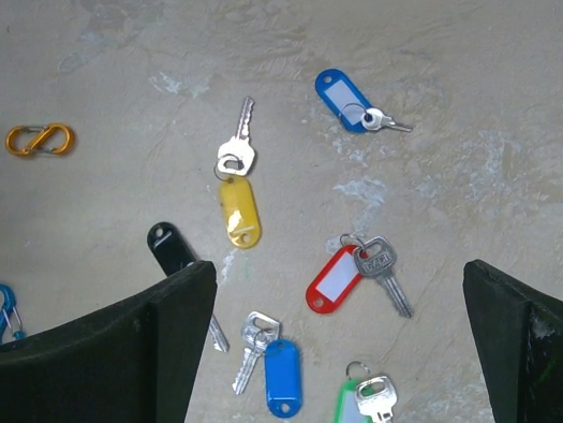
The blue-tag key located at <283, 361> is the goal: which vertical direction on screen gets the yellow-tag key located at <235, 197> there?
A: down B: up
A
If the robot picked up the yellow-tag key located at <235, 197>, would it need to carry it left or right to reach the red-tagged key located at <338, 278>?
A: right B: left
A
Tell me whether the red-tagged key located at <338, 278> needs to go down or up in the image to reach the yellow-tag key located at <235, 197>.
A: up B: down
A
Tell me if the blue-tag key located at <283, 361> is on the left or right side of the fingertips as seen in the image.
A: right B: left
B
